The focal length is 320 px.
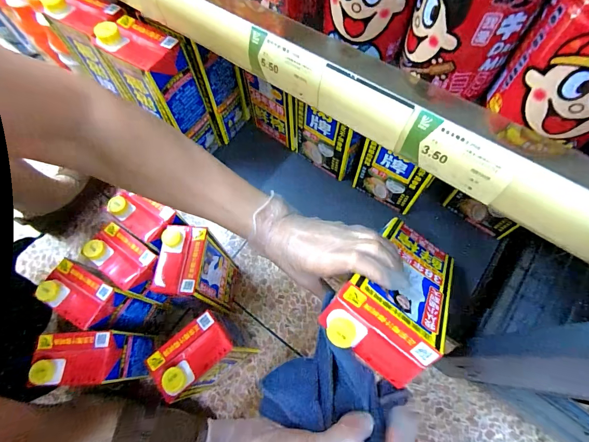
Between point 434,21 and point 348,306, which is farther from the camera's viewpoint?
point 348,306

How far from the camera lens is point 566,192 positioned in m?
0.186

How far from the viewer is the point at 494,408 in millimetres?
502

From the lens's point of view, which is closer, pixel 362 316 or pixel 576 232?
pixel 576 232

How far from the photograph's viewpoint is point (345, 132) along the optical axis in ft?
1.353

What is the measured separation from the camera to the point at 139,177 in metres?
0.294

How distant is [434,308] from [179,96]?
1.254 feet

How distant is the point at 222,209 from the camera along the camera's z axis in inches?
12.72

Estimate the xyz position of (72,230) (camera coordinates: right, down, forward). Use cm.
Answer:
(-46.2, 2.0, 66.2)

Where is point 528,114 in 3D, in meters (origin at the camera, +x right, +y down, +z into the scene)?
(0.130, -0.059, 0.177)

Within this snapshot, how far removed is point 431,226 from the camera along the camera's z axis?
1.601 ft

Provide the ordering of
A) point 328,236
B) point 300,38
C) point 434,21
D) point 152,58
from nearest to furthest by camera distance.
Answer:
point 434,21 → point 300,38 → point 328,236 → point 152,58

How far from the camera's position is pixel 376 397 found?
0.265m

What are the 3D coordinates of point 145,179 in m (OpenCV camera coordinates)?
(-0.138, -0.039, 0.296)

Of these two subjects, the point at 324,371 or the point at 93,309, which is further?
the point at 93,309

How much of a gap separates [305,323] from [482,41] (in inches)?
19.08

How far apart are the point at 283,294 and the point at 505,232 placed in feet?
1.192

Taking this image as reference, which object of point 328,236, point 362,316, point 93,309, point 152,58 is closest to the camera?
point 362,316

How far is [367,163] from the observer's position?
431 millimetres

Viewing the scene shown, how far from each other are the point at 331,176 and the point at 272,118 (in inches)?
5.08

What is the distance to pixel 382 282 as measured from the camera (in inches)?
11.14

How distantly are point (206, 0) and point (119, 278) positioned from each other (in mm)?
334

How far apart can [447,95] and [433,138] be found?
2.9 cm
